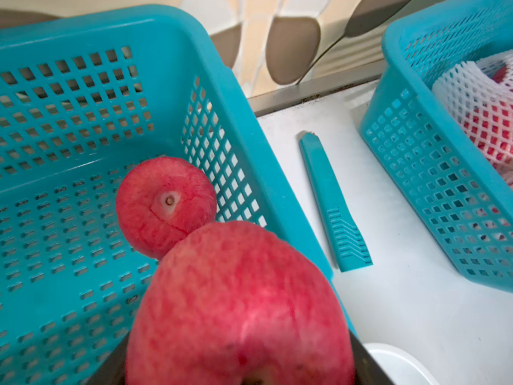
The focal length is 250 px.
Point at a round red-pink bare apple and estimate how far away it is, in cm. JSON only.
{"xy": [241, 318], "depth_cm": 6.1}
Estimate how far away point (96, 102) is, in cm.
19.5
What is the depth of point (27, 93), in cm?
16.8
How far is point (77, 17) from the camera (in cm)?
15.8
